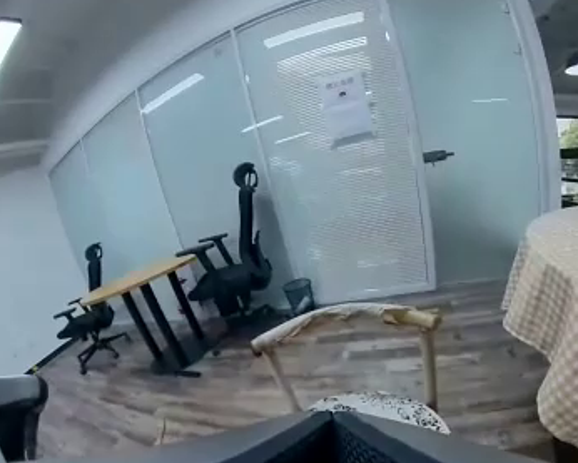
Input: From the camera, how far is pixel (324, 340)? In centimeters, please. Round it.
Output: It's roughly 155 centimeters from the lens.
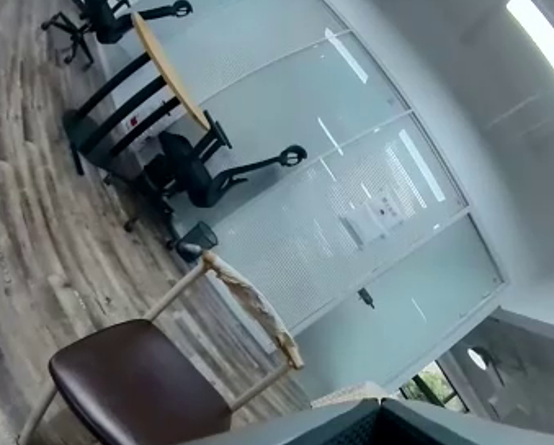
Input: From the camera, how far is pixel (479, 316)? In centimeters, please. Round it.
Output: It's roughly 173 centimeters from the lens.
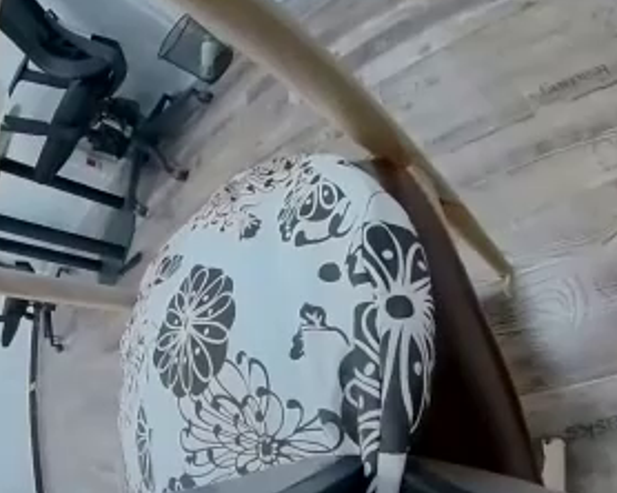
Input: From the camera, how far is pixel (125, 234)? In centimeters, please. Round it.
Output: It's roughly 178 centimeters from the lens.
